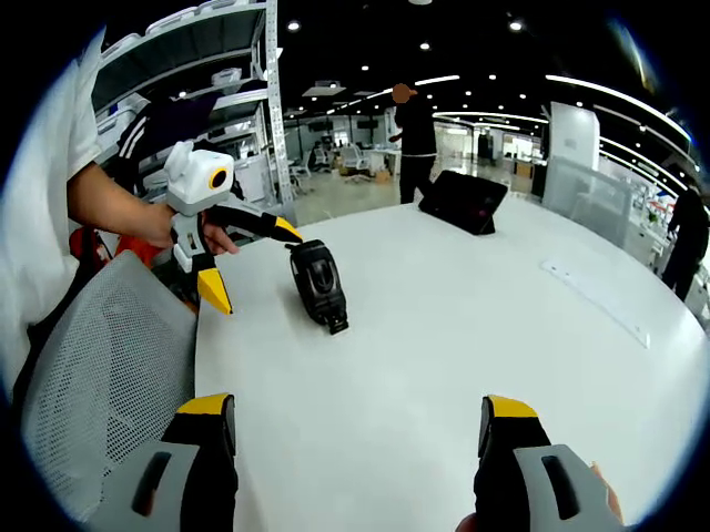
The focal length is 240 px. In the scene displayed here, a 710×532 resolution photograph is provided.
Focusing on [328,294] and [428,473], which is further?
[328,294]

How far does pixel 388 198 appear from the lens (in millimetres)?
3232

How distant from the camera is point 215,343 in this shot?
261mm

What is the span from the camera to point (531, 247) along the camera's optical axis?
414 mm

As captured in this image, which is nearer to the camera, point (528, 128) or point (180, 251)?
point (180, 251)

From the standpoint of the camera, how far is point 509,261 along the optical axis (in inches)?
14.65

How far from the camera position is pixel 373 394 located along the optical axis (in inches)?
7.90

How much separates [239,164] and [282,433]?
1.15 metres

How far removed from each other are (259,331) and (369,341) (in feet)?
0.47

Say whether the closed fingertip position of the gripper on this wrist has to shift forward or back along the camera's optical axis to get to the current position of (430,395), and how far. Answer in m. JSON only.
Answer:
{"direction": "forward", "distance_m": 0.067}

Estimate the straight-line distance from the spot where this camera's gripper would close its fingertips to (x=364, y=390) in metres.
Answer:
0.09

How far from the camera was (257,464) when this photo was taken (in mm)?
139

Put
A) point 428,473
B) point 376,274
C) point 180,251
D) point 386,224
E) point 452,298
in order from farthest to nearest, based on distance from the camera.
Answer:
point 386,224, point 376,274, point 452,298, point 180,251, point 428,473

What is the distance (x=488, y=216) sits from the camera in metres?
0.45

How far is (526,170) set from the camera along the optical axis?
378.5 centimetres

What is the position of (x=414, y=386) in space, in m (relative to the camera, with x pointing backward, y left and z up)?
(-0.203, -0.053, -0.099)

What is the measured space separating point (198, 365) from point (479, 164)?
5748 mm

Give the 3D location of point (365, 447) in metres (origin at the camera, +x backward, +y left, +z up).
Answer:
(-0.157, -0.006, -0.134)

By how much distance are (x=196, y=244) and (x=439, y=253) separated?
379 mm

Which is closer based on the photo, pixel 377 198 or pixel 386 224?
pixel 386 224

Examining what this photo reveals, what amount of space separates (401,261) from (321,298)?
0.18 metres

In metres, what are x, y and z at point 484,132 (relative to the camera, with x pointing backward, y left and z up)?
(-4.094, -2.955, 3.513)

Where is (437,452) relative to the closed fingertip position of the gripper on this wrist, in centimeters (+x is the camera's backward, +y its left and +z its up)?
(-1.9, -6.0, -7.6)

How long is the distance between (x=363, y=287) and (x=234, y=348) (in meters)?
0.20

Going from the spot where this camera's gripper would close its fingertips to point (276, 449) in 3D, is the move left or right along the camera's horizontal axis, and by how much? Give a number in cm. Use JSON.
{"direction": "left", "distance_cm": 7.3}

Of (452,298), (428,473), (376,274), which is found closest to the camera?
(428,473)

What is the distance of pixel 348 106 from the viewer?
14.631 ft
